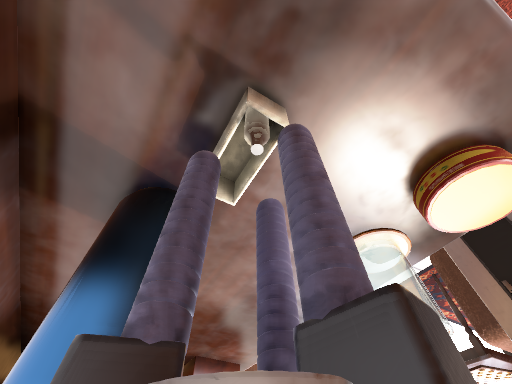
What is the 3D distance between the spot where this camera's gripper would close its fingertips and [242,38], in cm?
10.3

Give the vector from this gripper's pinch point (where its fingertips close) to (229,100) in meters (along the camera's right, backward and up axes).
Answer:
(-0.022, -0.065, 0.061)

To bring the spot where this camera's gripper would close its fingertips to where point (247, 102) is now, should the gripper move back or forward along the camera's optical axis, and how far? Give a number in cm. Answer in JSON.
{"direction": "forward", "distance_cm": 3.2}

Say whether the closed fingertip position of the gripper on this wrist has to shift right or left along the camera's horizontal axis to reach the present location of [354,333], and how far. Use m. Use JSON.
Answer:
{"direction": "right", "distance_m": 0.017}

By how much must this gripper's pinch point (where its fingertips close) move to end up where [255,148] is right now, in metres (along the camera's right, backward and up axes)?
(-0.001, -0.015, 0.013)

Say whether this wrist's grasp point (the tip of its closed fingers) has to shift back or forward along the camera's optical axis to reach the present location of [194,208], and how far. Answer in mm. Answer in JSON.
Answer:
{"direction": "back", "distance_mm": 46}

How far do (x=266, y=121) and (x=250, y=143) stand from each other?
0.077 ft

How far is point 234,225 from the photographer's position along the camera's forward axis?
0.972ft

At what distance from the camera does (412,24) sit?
0.568ft

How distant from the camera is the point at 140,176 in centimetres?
25.2

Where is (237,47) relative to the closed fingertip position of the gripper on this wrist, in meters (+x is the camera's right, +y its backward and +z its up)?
(-0.014, -0.041, 0.091)

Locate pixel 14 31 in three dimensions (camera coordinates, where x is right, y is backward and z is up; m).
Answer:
(-0.165, -0.172, 0.110)

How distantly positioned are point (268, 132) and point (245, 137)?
16mm

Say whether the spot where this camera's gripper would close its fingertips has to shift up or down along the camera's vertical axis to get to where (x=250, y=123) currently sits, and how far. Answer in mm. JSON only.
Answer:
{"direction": "up", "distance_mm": 32}

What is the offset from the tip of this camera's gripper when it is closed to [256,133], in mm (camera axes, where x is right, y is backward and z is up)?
(0, -21, 24)

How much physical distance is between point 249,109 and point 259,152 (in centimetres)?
5.1

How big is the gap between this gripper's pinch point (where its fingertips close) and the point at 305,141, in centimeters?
4.2

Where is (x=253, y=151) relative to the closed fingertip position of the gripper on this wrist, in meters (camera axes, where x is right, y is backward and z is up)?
(-0.002, -0.016, 0.012)

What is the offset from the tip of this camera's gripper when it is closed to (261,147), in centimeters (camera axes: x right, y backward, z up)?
(0.3, -1.4, 1.4)

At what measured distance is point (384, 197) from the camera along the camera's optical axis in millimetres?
270
